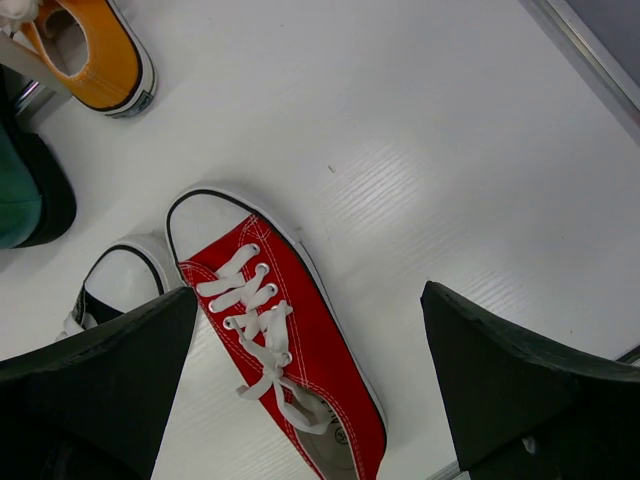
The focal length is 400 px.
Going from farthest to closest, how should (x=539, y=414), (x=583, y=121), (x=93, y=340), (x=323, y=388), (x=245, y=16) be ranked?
(x=245, y=16), (x=583, y=121), (x=323, y=388), (x=93, y=340), (x=539, y=414)

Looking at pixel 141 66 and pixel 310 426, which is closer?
pixel 310 426

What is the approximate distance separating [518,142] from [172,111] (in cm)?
28.3

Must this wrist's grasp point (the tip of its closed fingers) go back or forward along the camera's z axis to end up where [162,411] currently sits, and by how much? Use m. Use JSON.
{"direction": "back", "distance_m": 0.031}

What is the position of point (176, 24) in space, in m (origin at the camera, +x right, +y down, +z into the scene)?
(-0.125, -0.188, 0.337)

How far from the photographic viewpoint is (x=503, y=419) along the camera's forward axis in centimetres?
8.5

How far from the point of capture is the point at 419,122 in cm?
31.1

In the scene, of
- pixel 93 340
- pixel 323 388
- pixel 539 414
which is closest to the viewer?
pixel 539 414

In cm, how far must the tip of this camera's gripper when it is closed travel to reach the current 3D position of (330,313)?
14.6

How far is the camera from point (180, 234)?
0.288m

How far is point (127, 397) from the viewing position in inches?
3.82

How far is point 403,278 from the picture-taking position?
0.311m

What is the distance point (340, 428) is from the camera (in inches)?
11.32

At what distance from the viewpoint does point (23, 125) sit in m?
0.348

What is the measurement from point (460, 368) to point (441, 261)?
0.674ft

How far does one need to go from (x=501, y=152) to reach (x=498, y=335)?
0.250 metres

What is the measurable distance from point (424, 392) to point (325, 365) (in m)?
0.096

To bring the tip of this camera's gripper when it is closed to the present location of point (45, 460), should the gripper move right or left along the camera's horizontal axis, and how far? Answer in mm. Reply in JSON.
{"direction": "left", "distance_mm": 44}

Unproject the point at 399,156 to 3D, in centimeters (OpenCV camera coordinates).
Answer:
(6.1, -6.8, 31.3)

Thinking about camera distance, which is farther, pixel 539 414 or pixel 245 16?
pixel 245 16

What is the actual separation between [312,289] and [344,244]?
0.051 metres

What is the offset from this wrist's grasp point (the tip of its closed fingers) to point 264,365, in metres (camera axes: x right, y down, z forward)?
(-0.032, 0.060, 0.105)

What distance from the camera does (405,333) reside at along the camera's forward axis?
1.016ft

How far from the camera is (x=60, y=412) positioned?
0.073 meters

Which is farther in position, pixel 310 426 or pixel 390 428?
pixel 390 428

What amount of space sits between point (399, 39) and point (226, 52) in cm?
14.4

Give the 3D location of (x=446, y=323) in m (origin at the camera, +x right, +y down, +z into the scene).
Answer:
(0.038, 0.025, 0.122)
